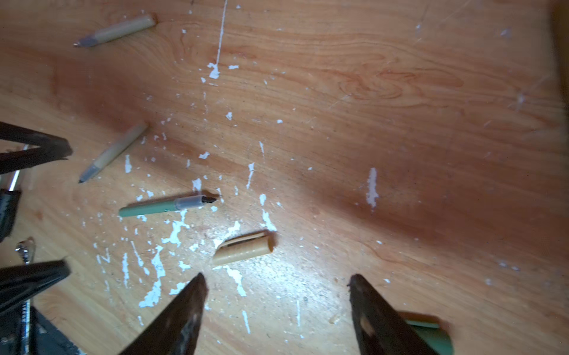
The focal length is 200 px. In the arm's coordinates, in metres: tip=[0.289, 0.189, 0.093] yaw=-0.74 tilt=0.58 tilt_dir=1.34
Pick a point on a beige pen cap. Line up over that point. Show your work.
Beige pen cap: pixel (243, 248)
Spot straight below the gripper: (304, 238)
Error right in the image ≈ -0.052 m
Error up in the image ≈ -0.010 m
Image right, in the arm's axes = (cos(yaw), sin(yaw)) = (cos(-0.74), sin(-0.74)) = (0.738, -0.674)
Image up, in the arm's axes = (-sin(yaw), cos(yaw)) = (0.674, 0.738)
Move = error right * image right + error up * image up = -0.052 * (0.738, -0.674) + (-0.010) * (0.674, 0.738) = (-0.045, 0.028) m
New position = tip + move = (0.289, 0.189) + (-0.045, 0.028) = (0.244, 0.217) m
Length of the move = sqrt((-0.045)^2 + 0.028^2) = 0.053 m
Lined up before the move (within 0.02 m)? 0.053 >= 0.02, so no
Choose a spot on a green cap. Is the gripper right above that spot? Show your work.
Green cap: pixel (431, 335)
Spot straight below the gripper: (304, 238)
Error right in the image ≈ 0.087 m
Error up in the image ≈ -0.053 m
Image right, in the arm's axes = (cos(yaw), sin(yaw)) = (cos(-0.74), sin(-0.74)) = (0.738, -0.674)
Image up, in the arm's axes = (-sin(yaw), cos(yaw)) = (0.674, 0.738)
Move = error right * image right + error up * image up = 0.087 * (0.738, -0.674) + (-0.053) * (0.674, 0.738) = (0.028, -0.098) m
New position = tip + move = (0.289, 0.189) + (0.028, -0.098) = (0.317, 0.091) m
Length of the move = sqrt(0.028^2 + (-0.098)^2) = 0.102 m
Lined up (within 0.02 m)? 0.102 >= 0.02, so no
